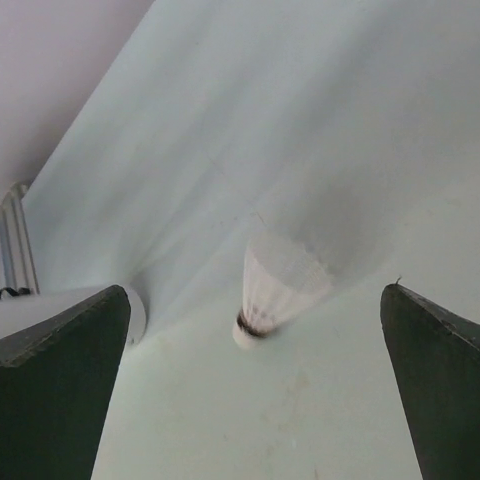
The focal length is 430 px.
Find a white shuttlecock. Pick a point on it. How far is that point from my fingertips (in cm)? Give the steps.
Where the fingertips would meet: at (252, 292), depth ≈ 14.9 cm
White shuttlecock: at (287, 280), depth ≈ 26.9 cm
Forward = object depth − fingertip depth = 26.9 − 14.9 = 12.0 cm
Right of the fingertips ≈ 2.1 cm
Down from the fingertips ≈ 0.7 cm
Distance = √(forward² + right² + down²) = √(12.0² + 2.1² + 0.7²) = 12.2 cm
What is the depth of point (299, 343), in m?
0.300
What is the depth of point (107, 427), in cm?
40.6
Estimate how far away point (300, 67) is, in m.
0.363
